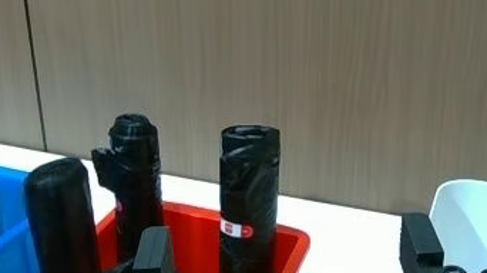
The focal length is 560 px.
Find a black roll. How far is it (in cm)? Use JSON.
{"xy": [249, 161], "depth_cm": 41.5}
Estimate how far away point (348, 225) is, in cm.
60.1
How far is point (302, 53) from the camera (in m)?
0.596
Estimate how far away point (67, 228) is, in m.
0.365
